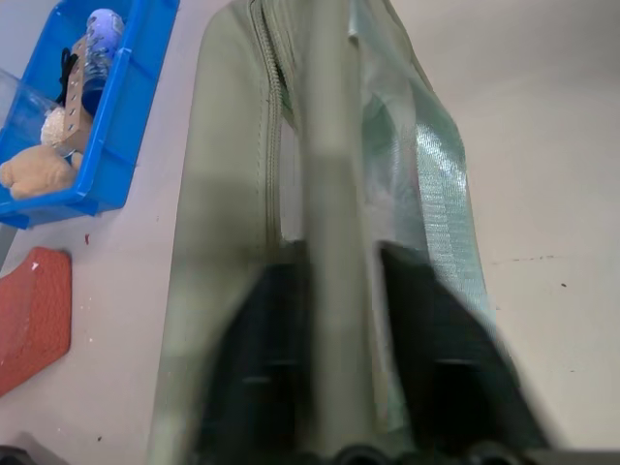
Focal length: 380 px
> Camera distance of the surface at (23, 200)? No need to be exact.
Approximately 40 centimeters
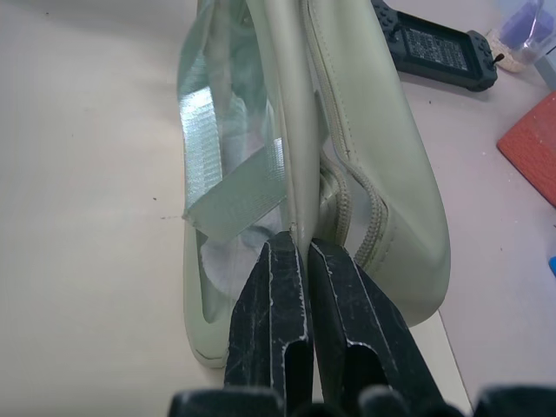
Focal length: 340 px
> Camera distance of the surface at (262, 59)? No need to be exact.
Approximately 11 centimeters
